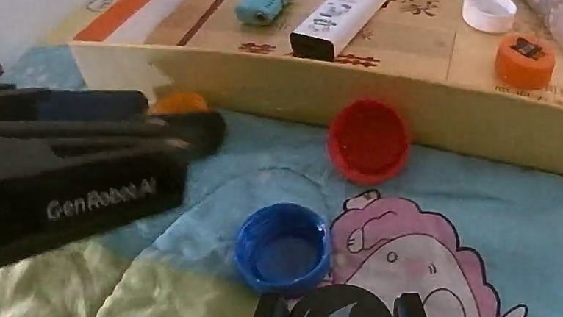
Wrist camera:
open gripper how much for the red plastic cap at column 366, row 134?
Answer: 1.2 in
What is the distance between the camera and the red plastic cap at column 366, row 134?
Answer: 6.6 in
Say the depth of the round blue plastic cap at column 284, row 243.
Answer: 5.8 in
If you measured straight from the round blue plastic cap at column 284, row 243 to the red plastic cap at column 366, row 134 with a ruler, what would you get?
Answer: 2.0 in
